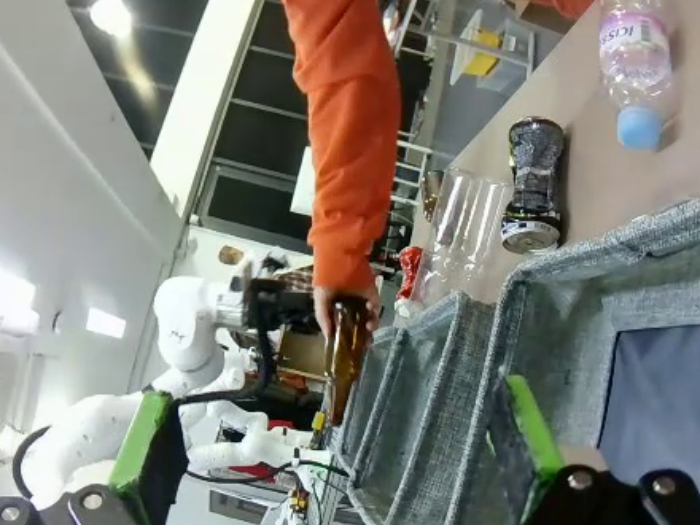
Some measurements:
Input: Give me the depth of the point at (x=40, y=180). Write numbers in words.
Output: two hundred eighty-three centimetres
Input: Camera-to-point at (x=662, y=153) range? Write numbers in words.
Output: thirty-seven centimetres
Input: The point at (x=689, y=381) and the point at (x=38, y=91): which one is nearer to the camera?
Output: the point at (x=689, y=381)
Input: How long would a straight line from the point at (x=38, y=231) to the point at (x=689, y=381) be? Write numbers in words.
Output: three hundred twenty-nine centimetres
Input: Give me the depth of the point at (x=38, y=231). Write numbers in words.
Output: two hundred ninety-three centimetres
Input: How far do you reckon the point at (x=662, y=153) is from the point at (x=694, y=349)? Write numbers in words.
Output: fifteen centimetres
